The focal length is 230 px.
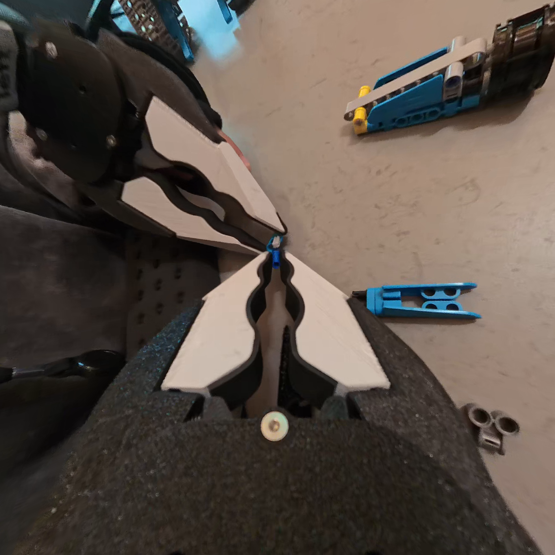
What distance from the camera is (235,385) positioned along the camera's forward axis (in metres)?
0.068

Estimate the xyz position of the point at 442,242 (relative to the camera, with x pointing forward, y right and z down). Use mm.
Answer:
(121, 86, -18)

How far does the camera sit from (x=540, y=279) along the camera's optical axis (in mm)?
100

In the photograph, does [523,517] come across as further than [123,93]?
No

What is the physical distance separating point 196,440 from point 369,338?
0.188 ft

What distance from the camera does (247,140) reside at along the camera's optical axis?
21.8 cm

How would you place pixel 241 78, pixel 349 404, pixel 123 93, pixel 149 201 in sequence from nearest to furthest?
pixel 349 404
pixel 123 93
pixel 149 201
pixel 241 78

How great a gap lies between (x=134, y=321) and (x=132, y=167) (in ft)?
0.403

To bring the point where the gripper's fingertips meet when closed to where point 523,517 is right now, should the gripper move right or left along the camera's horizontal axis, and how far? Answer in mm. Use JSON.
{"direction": "right", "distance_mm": 92}

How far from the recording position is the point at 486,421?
0.094m

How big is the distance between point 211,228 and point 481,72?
0.165m

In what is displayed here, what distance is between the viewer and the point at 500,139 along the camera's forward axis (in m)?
0.119

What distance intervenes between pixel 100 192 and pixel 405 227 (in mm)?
192

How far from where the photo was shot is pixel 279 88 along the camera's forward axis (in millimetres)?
214

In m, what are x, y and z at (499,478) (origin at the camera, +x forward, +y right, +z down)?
(0.092, 0.088, 0.079)

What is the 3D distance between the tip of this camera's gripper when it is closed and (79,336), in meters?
0.213

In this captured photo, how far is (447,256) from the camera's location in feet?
0.389

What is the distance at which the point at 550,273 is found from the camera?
99 mm

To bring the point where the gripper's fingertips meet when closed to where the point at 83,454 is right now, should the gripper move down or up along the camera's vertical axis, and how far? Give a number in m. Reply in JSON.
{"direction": "down", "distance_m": 0.054}

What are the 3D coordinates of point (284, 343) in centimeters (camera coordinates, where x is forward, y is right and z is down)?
(14.9, 0.5, 4.2)

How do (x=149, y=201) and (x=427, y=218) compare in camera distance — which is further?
(x=149, y=201)

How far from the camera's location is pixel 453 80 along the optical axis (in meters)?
0.117

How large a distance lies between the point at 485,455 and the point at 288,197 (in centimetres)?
17.5

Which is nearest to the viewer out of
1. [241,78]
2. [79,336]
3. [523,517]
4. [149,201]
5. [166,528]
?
[166,528]

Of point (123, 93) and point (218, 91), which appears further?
point (218, 91)

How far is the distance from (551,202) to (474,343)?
0.072 meters

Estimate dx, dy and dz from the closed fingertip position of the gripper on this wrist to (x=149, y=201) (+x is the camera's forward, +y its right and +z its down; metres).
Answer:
(-0.001, -0.082, -0.034)
